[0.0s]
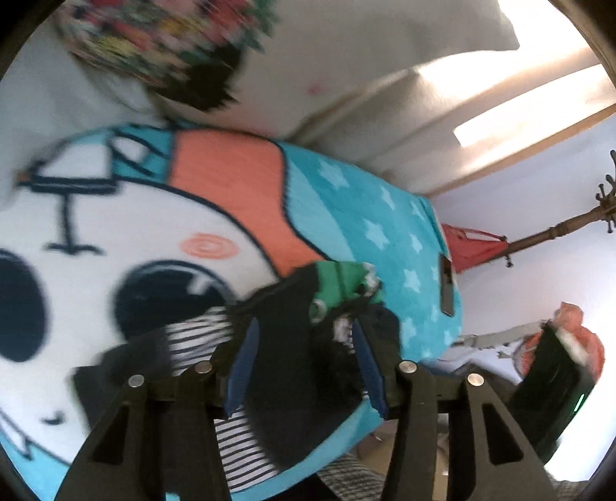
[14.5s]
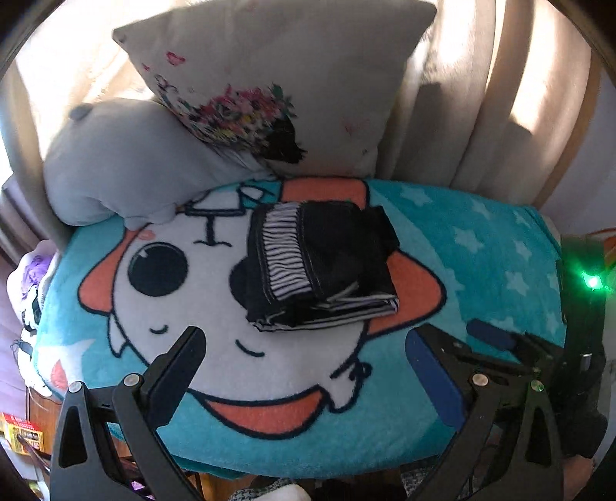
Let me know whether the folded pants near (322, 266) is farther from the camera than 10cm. yes
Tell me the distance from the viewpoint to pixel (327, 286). ~20.8cm
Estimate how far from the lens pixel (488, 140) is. ~30.8cm
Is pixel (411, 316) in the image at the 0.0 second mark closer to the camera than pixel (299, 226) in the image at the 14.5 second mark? no
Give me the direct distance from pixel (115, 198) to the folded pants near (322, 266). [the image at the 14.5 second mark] ~33.0cm
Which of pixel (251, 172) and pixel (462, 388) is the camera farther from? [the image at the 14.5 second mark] pixel (251, 172)
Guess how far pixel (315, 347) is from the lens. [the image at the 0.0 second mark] ~20.0cm
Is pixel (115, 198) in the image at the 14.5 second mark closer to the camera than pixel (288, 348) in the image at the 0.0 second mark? no
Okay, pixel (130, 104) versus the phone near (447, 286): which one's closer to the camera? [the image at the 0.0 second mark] pixel (130, 104)
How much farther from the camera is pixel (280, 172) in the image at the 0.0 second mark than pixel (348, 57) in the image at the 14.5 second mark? 9.4cm
